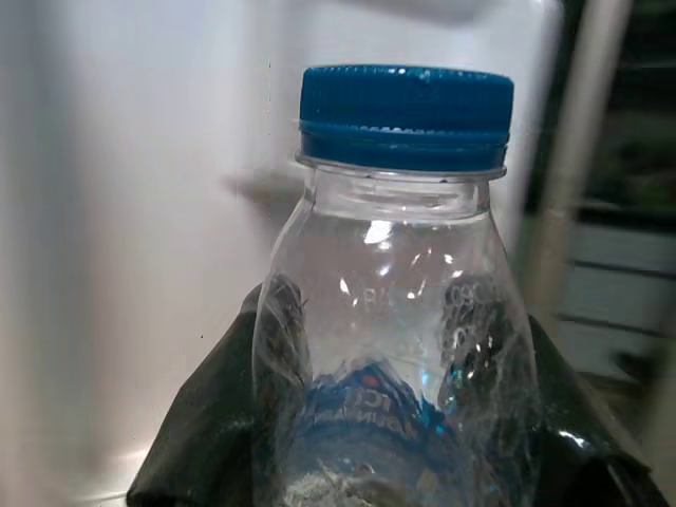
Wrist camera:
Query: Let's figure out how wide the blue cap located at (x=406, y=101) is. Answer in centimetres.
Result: 1.4
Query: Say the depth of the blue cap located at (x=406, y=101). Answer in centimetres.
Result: 5.7
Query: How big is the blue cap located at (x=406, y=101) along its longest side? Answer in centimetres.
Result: 3.1
